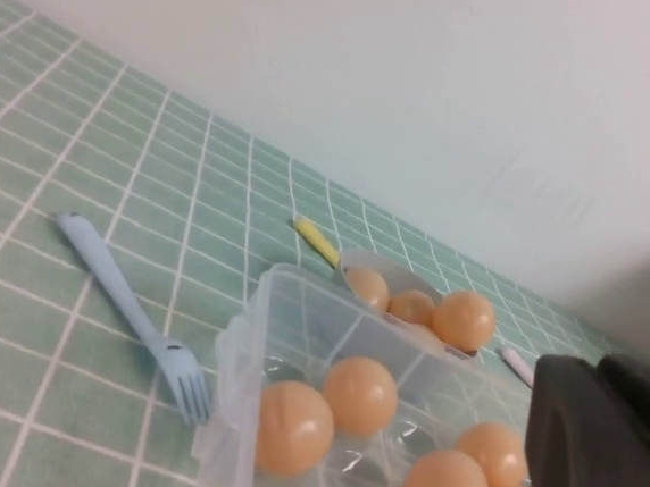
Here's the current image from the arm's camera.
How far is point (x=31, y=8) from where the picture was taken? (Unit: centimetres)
69.9
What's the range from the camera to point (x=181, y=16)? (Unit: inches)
27.8
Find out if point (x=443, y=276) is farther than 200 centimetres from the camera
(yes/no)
no
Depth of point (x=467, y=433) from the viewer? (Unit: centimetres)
41.2
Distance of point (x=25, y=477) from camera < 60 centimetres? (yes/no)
yes
